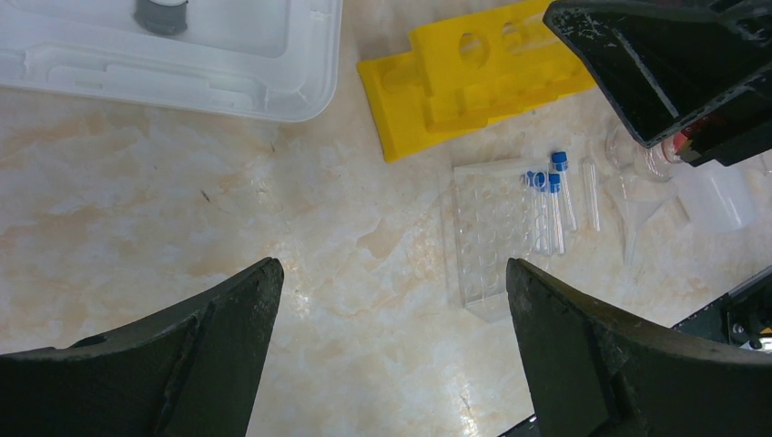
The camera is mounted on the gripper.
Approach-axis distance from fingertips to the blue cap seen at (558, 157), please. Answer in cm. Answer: Around 20.6cm.
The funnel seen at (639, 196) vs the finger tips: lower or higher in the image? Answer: Higher.
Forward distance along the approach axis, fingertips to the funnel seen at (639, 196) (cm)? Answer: Around 22.2cm.
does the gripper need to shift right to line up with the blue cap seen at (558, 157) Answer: Yes.
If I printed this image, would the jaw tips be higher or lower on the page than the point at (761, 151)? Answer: Lower.
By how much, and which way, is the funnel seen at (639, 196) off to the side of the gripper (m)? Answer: Right: 0.278m.
